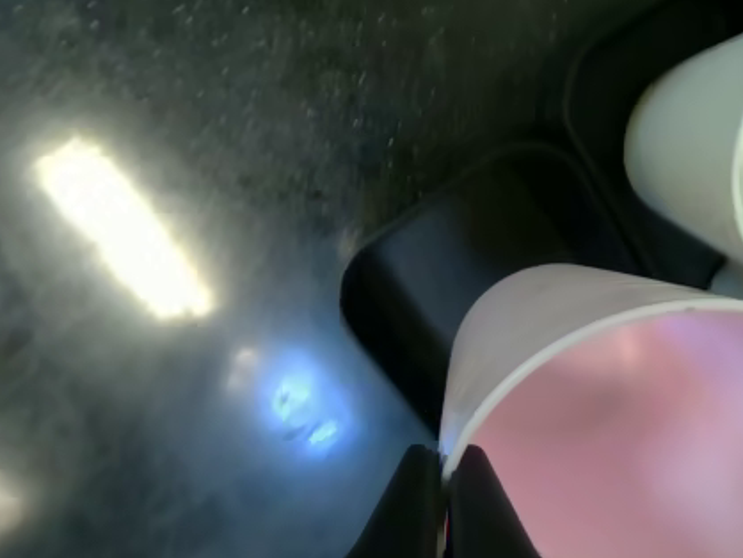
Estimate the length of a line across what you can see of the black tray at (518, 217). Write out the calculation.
True size ≈ 10.8 cm
Opposite edges: (373, 356), (592, 189)
Size in pixels = sqrt((592 - 373)^2 + (356 - 189)^2) = 275 px
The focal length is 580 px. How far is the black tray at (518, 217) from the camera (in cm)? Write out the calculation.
Distance = focal length * true size / size in pixels = 580 * 10.8 / 275 = 22.8 cm
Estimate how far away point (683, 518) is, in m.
0.129
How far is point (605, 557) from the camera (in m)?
0.129
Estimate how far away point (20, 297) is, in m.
0.202
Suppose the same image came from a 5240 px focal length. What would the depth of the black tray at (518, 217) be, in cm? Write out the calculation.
Distance = focal length * true size / size in pixels = 5240 * 10.8 / 275 = 205.8 cm
